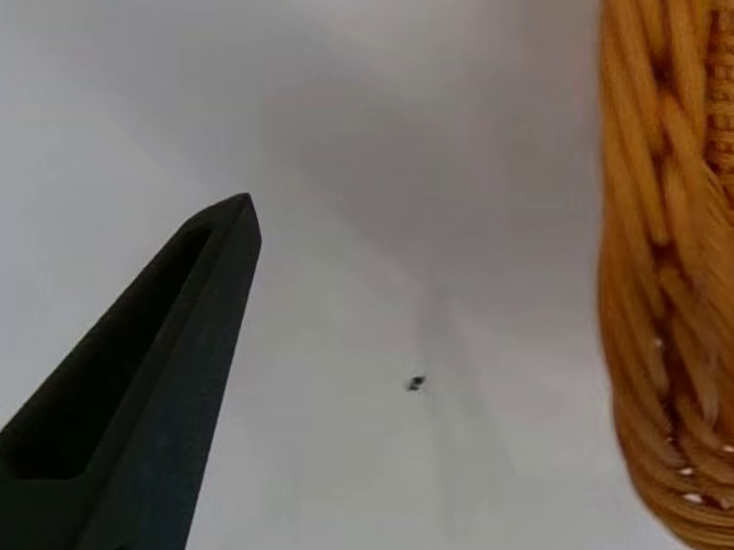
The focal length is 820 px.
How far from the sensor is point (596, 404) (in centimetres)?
21.9

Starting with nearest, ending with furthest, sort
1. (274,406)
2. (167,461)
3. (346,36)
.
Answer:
1. (167,461)
2. (346,36)
3. (274,406)

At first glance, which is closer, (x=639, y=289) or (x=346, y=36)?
(x=639, y=289)

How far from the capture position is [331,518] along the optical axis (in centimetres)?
23.6

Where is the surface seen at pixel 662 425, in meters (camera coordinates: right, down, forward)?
(0.045, 0.023, 0.120)

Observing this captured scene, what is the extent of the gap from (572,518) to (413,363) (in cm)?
6.8

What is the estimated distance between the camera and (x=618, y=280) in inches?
4.52

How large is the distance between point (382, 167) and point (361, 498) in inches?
3.70

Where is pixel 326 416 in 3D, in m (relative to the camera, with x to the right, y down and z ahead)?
(-0.010, 0.038, 0.225)

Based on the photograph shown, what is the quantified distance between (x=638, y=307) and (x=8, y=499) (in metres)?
0.080

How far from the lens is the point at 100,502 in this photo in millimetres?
78

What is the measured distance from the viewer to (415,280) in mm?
210

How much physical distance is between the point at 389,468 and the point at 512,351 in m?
0.048

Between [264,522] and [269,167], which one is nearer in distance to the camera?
[269,167]

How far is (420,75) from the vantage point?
0.193 meters

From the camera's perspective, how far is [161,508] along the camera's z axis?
9.3 centimetres

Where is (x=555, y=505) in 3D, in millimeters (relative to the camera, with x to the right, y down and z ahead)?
(54, 66, 231)

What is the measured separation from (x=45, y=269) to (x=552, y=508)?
5.81 inches

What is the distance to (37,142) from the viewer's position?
0.205m

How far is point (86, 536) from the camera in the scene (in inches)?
2.97

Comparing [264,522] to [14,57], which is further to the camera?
[264,522]

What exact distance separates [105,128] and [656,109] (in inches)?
5.47

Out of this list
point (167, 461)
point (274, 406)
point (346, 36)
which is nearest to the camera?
point (167, 461)
